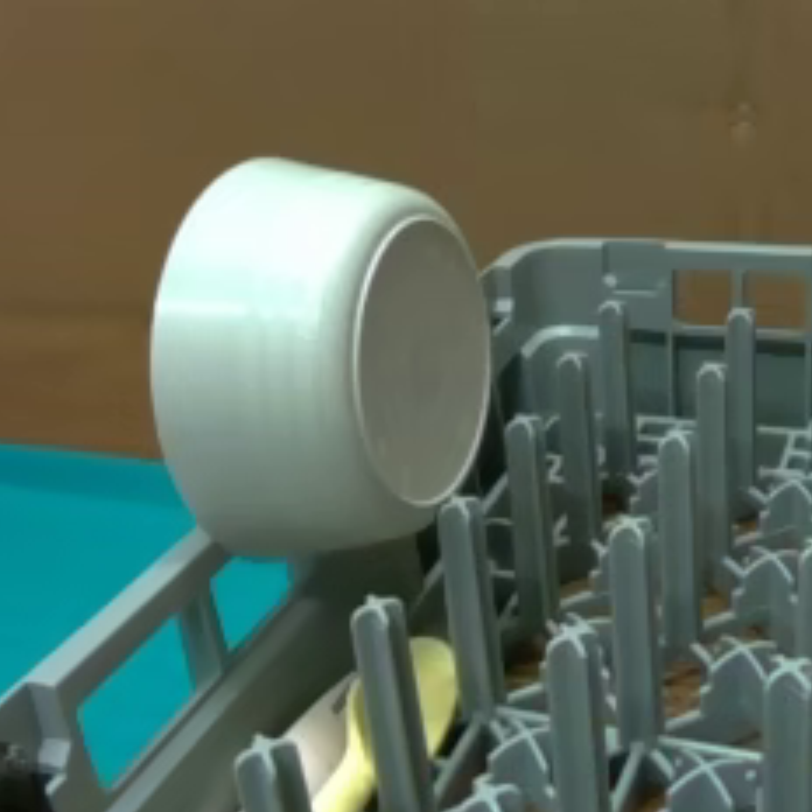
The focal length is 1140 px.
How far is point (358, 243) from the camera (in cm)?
29.1
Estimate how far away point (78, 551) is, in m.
0.49
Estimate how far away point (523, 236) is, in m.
0.66
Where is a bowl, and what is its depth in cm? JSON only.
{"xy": [320, 309], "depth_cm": 28.1}
